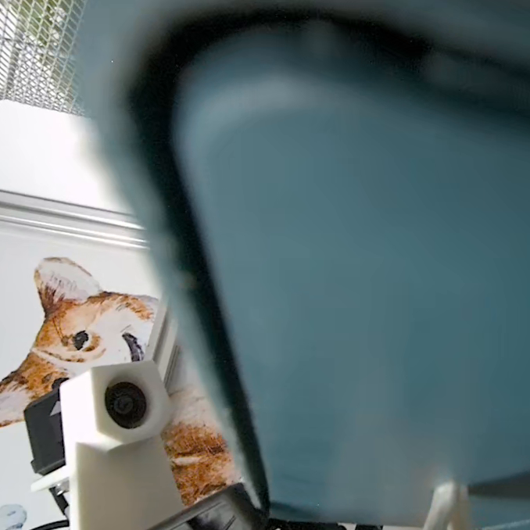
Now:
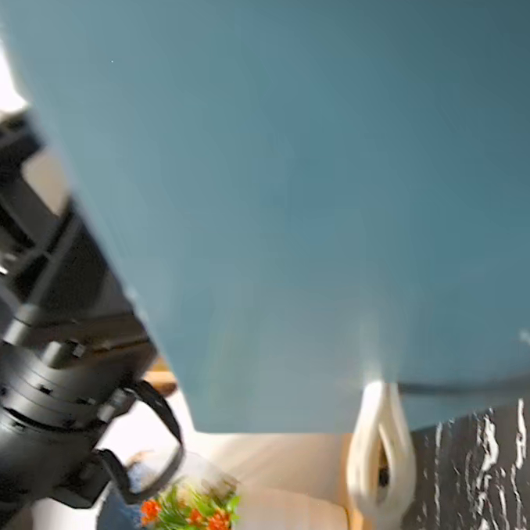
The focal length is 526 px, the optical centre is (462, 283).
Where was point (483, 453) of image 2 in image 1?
out of view
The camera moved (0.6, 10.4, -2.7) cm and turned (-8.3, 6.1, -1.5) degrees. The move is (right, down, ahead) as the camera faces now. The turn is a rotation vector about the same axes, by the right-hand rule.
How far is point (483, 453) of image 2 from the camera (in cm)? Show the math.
Same point in image 1: out of view, so can't triangulate
Depth by eye ≈ 46.1 cm
